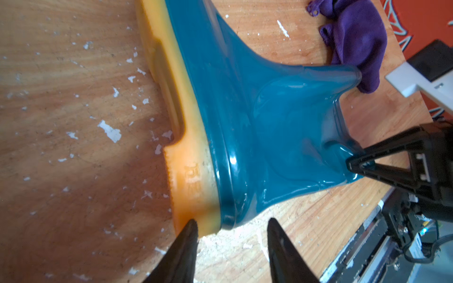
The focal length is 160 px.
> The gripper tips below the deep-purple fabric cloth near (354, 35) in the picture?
Yes.
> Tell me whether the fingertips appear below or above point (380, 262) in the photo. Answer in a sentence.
The fingertips appear above point (380, 262) in the photo.
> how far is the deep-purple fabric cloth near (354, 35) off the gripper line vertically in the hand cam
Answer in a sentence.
It's 4.2 in up.
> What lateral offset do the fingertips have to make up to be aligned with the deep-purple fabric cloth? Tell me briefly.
Probably 7.6 in to the right.
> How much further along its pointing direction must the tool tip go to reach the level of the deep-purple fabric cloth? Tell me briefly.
8.7 in.
